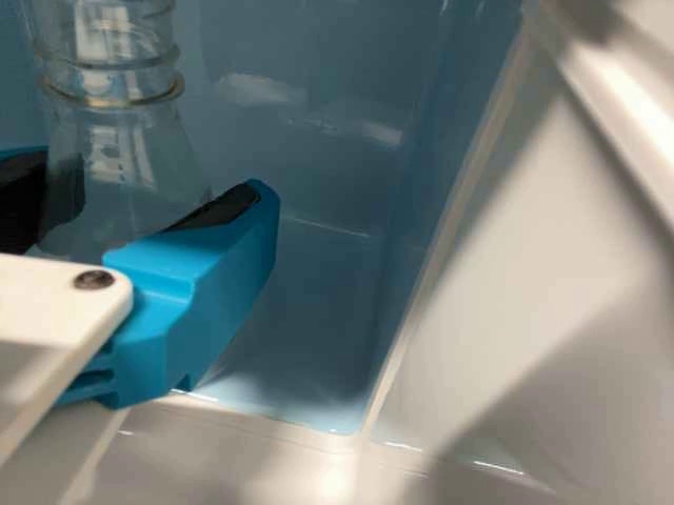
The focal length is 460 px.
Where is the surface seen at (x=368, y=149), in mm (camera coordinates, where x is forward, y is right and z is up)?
(237, 18, 54)

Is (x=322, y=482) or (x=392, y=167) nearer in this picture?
(x=322, y=482)

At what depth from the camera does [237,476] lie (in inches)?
6.32

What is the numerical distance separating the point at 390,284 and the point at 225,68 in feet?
0.429

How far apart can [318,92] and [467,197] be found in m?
0.146

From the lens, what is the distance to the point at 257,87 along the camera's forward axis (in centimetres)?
22.7

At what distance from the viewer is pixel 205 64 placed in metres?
0.224

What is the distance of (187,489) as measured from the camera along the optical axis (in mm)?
156

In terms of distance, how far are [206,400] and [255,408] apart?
0.062 ft

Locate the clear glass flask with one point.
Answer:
[117, 158]

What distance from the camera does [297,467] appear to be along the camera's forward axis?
6.50 inches

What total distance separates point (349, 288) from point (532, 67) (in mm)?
163

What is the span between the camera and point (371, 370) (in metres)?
0.194

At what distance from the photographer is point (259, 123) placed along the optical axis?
238 mm

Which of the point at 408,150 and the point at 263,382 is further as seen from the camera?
the point at 408,150

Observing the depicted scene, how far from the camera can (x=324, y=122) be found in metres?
0.232

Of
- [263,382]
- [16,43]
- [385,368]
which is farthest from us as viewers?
[16,43]

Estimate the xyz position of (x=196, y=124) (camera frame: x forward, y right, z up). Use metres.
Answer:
(0.244, -0.072, 0.068)
